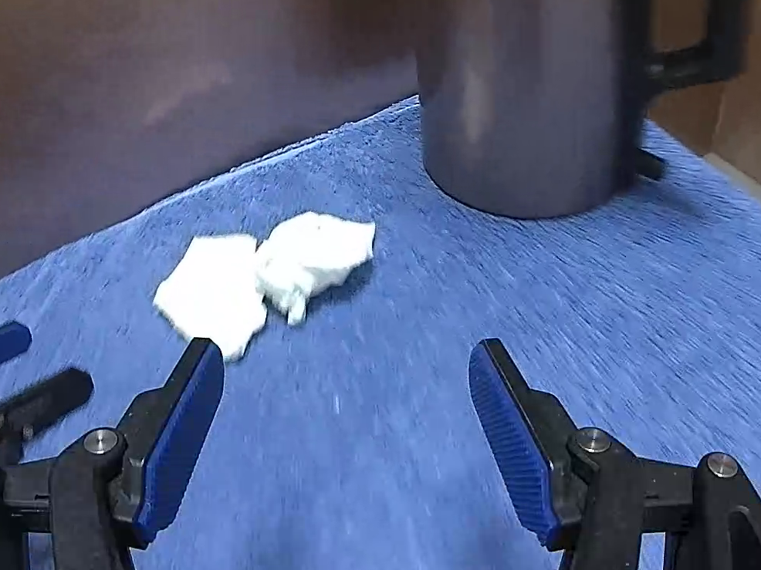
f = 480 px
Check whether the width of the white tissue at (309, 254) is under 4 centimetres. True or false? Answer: False.
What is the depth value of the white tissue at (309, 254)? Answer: 25 centimetres.
